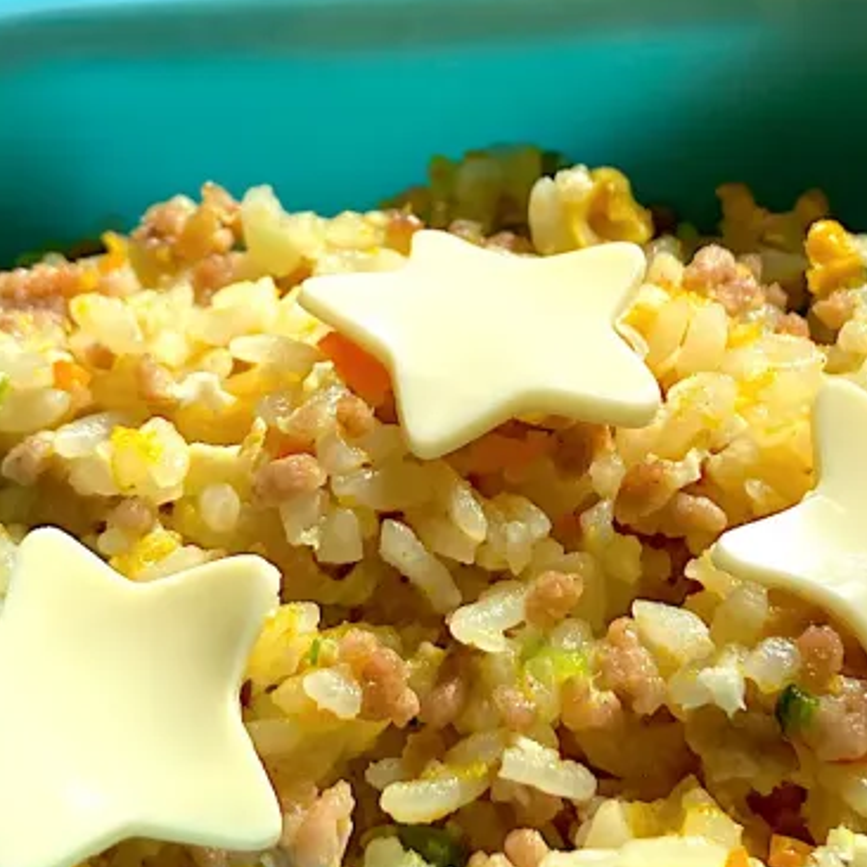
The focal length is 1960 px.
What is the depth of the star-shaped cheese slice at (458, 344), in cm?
16.1
